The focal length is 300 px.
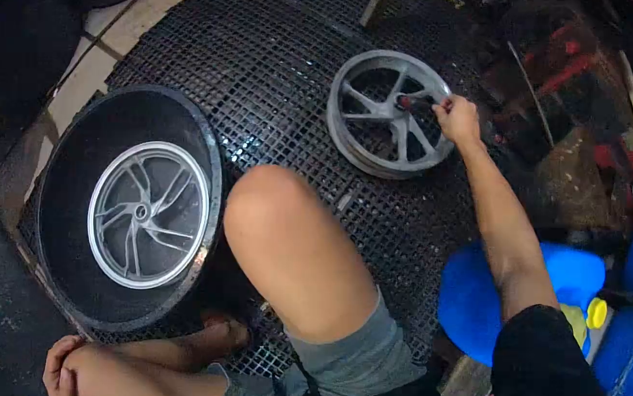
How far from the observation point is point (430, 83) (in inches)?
29.95

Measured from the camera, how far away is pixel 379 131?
82.4 centimetres

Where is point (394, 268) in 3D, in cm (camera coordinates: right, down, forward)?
(21.8, 19.7, 80.3)

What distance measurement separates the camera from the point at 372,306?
337 mm

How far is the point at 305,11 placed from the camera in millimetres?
900

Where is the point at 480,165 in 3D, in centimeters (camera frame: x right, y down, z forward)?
(26.4, -5.6, 42.9)

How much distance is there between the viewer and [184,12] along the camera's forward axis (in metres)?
0.864

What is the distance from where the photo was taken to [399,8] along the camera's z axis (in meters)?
0.941

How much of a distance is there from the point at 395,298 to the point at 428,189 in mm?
334

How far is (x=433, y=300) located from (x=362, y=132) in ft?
1.747

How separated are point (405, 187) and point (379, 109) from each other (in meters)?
0.237

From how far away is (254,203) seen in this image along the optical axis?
0.282 metres

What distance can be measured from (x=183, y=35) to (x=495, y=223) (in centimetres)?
104.5

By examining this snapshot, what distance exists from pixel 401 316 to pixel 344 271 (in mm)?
572

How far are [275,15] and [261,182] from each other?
2.816ft

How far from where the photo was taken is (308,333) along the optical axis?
32.1 cm

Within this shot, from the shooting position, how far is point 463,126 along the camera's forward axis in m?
0.480

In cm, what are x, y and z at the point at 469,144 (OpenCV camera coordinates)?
(26.3, -9.6, 46.2)
